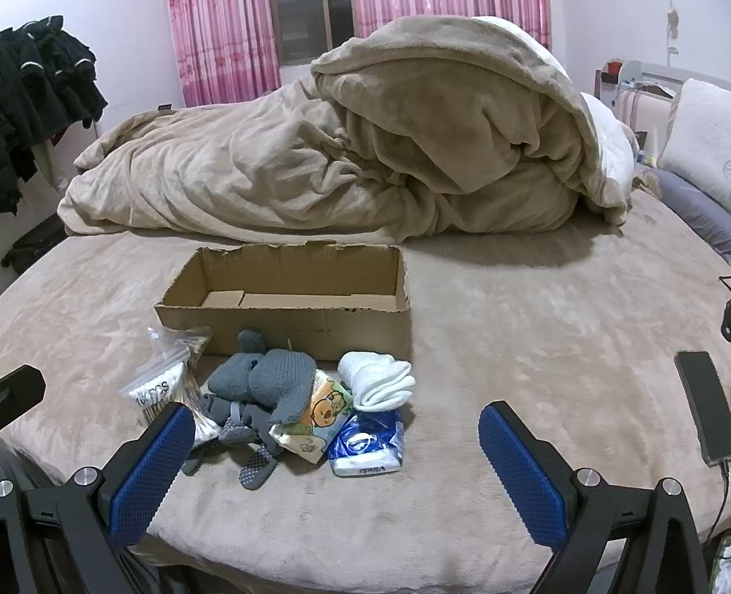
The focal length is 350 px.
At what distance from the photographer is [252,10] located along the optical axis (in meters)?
1.944

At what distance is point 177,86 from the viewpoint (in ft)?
7.645

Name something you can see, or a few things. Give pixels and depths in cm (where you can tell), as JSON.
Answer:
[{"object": "blue tissue pack", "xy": [367, 446], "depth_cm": 25.4}, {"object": "empty cardboard box", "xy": [285, 300]}, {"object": "black phone", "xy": [706, 401]}, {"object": "rumpled beige duvet", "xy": [341, 148], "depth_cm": 51.8}, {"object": "cartoon tissue pack", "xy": [327, 406], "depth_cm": 24.7}]

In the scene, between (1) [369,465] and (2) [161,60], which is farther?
(2) [161,60]

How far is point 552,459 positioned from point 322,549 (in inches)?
8.15

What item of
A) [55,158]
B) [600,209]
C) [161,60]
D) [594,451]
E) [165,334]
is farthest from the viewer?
[161,60]

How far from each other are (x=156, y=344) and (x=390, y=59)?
42.0 cm

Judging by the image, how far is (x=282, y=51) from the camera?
92.10 inches

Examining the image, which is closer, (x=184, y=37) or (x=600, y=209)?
(x=600, y=209)

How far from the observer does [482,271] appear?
1.548ft

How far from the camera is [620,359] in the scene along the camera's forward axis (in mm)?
321

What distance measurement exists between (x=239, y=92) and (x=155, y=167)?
2.414m

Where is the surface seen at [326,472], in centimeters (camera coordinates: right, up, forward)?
(-2.9, -14.2, 25.4)

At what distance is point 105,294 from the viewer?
44.9cm

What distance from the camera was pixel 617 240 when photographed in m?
0.561

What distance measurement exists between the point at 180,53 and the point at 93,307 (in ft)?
9.817

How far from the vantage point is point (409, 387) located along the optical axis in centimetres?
26.2

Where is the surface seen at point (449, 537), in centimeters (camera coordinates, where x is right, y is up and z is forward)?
(6.5, -17.5, 20.5)
